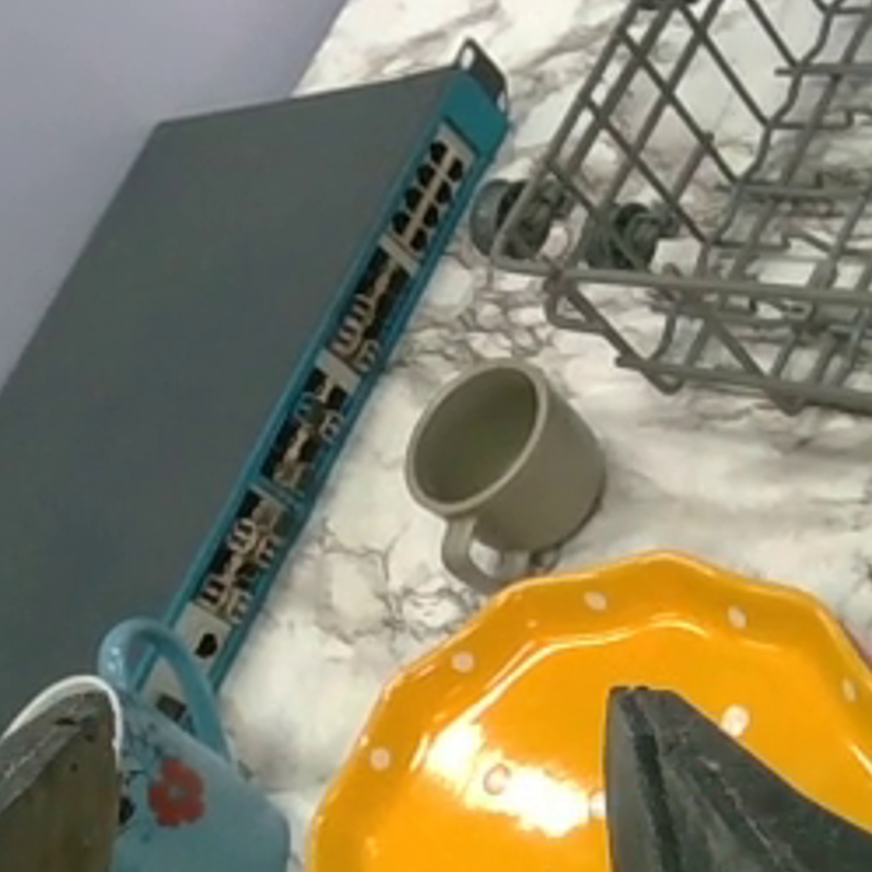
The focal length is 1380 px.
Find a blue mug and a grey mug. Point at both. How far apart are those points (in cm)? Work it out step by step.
Blue mug: at (204, 842), depth: about 50.6 cm
Grey mug: at (516, 481), depth: about 49.5 cm
Difference across the image: about 17.5 cm
Depth difference = 50.6 - 49.5 = 1.1 cm
Distance = sqrt(difference across the image^2 + depth difference^2) = sqrt(17.5^2 + 1.1^2) = 17.5 cm
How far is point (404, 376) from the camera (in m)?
0.658
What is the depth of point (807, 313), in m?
0.495
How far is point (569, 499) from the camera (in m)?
0.515
